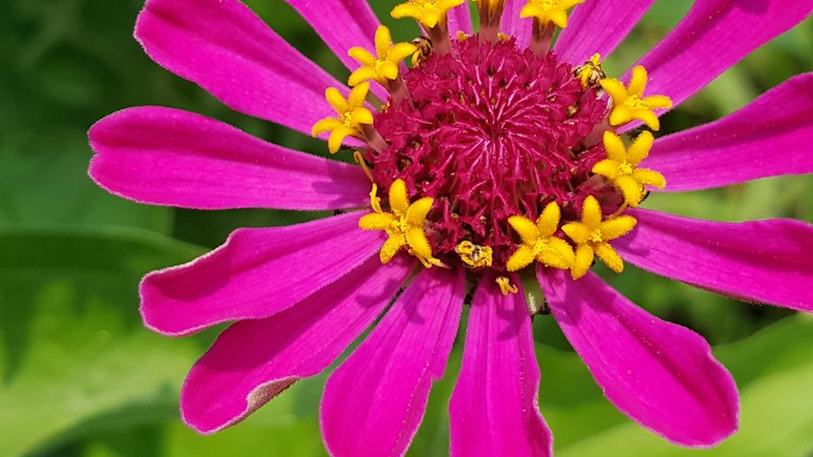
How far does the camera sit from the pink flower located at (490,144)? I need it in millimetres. about 191 millimetres
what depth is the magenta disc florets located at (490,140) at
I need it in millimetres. about 192 millimetres
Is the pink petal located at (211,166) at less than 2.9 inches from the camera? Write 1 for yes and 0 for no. 0
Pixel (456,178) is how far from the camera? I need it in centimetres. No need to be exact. about 19 centimetres
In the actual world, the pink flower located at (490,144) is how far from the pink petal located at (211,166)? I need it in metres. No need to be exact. about 0.03 metres
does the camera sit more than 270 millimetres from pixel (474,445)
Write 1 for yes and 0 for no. 0
